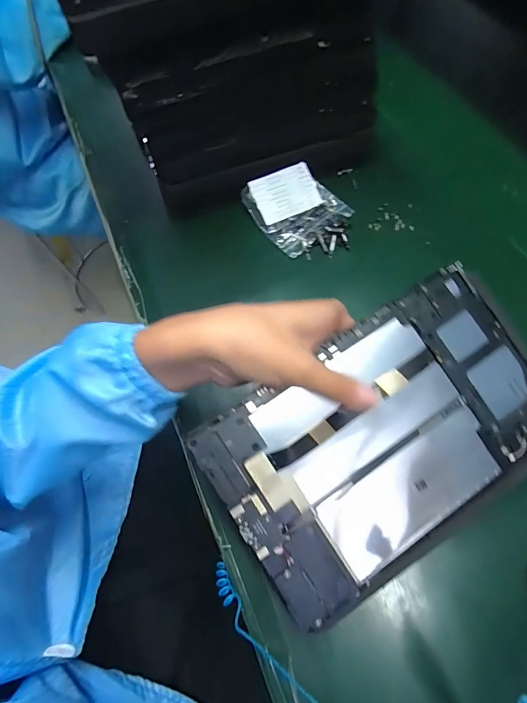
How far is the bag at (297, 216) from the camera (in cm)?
42.6
